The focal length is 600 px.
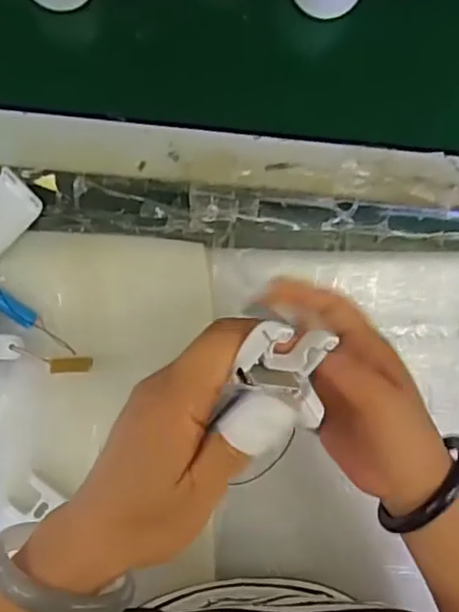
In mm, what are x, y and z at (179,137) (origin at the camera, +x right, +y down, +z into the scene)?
(-40, -126, 501)

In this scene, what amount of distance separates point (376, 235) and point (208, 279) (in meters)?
0.142

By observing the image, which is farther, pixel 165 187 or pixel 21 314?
pixel 165 187

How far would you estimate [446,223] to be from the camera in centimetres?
51.5

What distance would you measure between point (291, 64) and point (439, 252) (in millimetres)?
225

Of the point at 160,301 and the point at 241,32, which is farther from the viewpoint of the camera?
the point at 241,32

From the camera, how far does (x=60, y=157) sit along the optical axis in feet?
1.607

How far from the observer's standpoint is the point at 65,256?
468 mm

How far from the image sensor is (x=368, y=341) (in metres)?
0.343

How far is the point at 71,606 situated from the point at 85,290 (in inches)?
10.31

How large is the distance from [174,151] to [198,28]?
13.9cm

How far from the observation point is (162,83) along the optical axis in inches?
22.89

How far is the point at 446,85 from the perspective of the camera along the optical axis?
59.8cm

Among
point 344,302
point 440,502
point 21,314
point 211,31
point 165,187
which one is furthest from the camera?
point 211,31

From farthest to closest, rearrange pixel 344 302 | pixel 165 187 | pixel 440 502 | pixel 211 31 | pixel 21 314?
1. pixel 211 31
2. pixel 165 187
3. pixel 21 314
4. pixel 344 302
5. pixel 440 502

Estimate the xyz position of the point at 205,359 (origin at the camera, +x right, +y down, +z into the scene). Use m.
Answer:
(-0.010, 0.023, 0.250)

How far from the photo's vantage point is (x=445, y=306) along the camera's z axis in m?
0.508

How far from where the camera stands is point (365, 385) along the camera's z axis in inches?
12.72

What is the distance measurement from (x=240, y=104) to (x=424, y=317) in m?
0.265

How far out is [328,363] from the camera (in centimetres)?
32.5

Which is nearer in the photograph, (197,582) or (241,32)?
(197,582)

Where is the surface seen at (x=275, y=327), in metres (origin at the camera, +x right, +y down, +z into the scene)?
(0.018, 0.010, 0.240)

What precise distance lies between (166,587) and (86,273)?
0.837 ft
